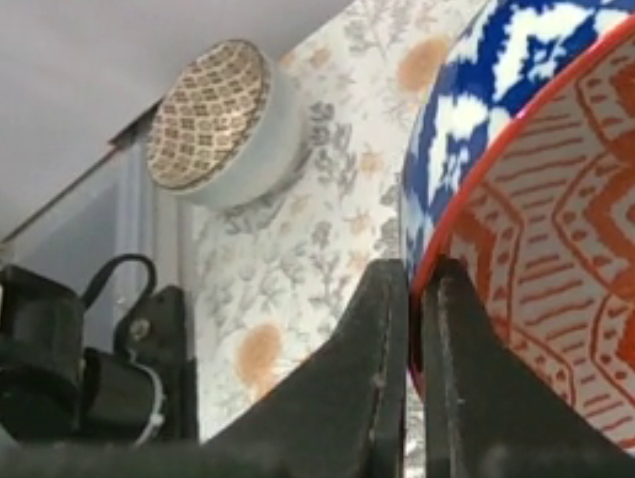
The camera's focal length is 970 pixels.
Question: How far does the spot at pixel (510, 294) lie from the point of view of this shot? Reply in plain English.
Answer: About 183 mm.

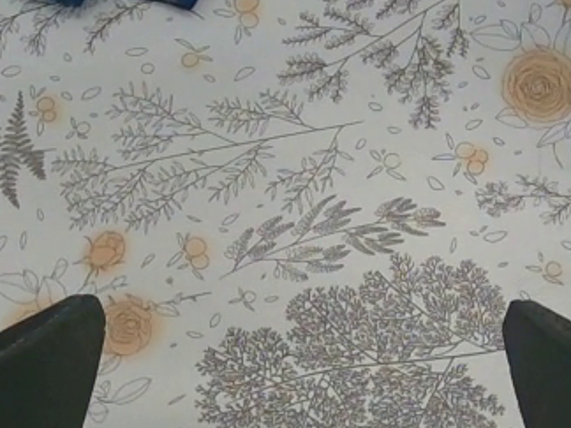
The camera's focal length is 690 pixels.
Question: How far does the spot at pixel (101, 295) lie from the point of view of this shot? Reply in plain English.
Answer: About 343 mm.

